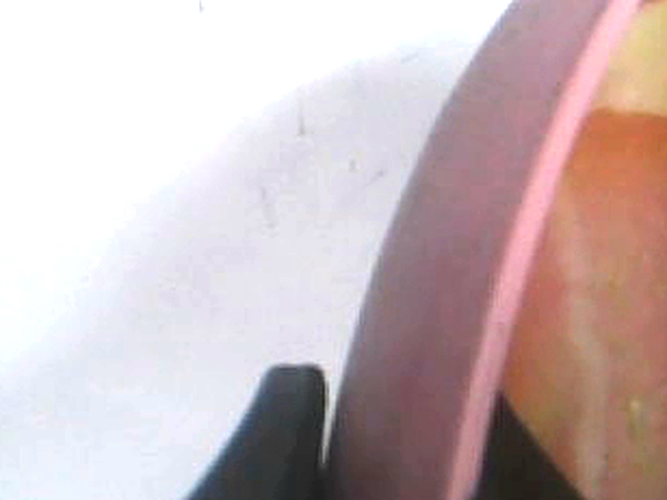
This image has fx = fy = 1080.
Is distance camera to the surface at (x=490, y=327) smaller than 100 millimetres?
Yes
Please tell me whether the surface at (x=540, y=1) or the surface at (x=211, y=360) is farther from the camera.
That would be the surface at (x=211, y=360).
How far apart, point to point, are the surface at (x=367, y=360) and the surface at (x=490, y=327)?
Straight line: 15 millimetres.
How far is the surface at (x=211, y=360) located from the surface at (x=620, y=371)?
About 185 millimetres apart.
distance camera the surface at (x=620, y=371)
That's 117 millimetres.
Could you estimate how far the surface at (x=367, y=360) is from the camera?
Somewhere near 98 millimetres.
